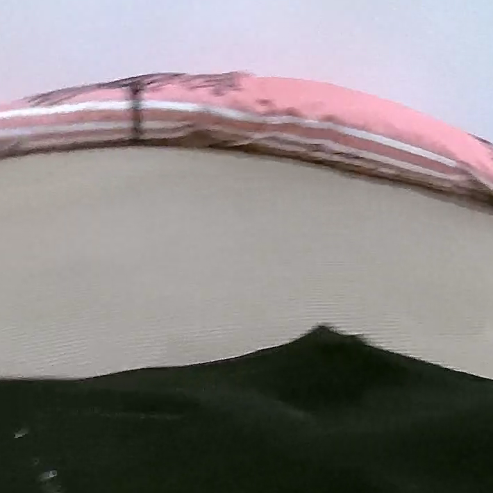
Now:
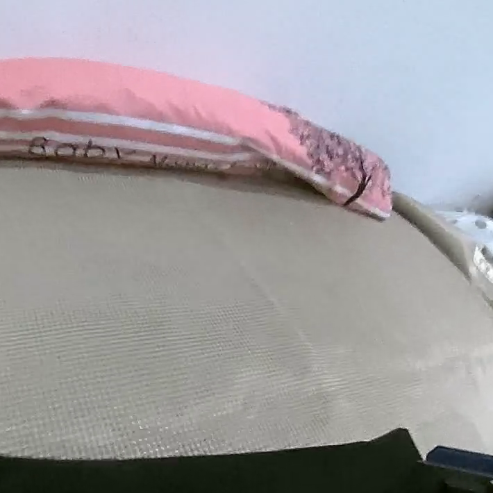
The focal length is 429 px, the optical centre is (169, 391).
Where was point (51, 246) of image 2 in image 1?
[352, 221]
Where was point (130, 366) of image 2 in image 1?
[430, 303]
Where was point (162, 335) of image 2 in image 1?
[443, 289]
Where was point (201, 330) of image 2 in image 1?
[464, 291]
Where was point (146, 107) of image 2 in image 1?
[394, 130]
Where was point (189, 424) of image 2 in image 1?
[473, 343]
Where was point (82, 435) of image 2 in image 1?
[414, 335]
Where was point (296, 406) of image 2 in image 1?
out of view
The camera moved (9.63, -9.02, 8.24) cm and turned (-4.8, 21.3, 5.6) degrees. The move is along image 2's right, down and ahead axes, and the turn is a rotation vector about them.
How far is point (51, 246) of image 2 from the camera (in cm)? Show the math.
Match in image 1: (352, 221)
Lens distortion: too large to triangulate
Depth by eye: about 27.2 cm
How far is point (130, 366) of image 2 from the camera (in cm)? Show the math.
Match in image 1: (430, 303)
Lens distortion: too large to triangulate
Depth by eye: about 23.3 cm
